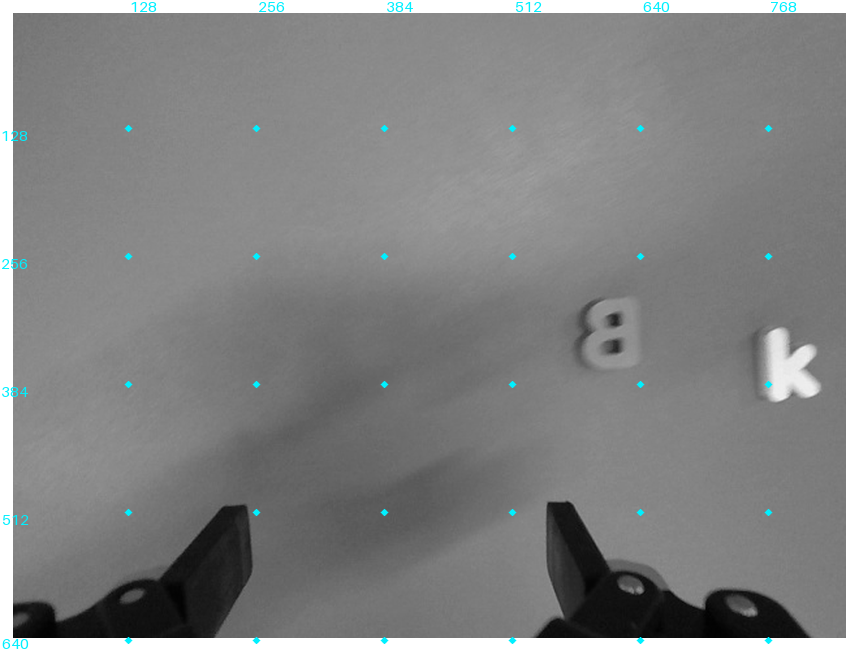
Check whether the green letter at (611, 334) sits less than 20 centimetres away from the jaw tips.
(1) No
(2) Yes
2
